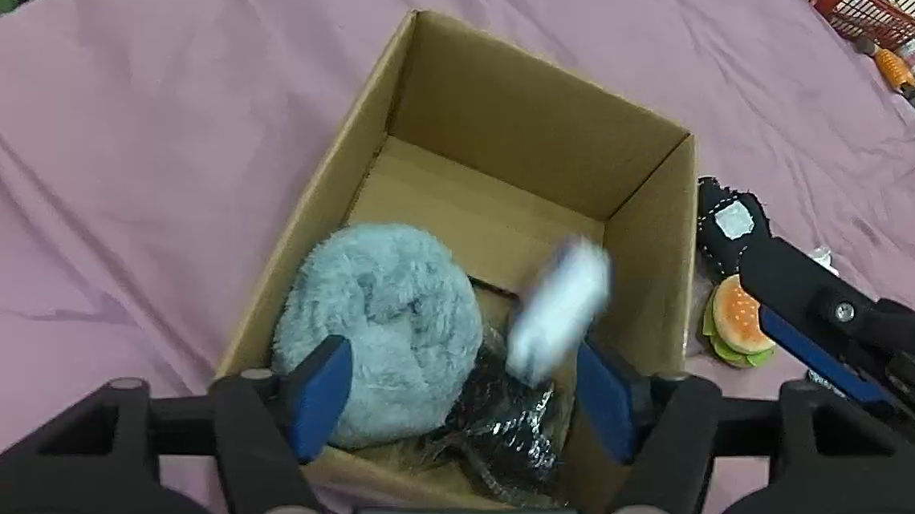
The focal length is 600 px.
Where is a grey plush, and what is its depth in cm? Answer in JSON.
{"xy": [387, 287], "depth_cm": 21.3}
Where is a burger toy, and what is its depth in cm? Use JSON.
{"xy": [730, 320], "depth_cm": 30.4}
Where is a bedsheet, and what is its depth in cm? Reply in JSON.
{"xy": [62, 204], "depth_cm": 25.7}
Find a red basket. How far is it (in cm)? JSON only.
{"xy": [886, 12], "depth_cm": 52.9}
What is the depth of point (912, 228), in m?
0.43
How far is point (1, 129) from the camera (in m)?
0.26
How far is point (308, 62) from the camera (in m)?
0.34
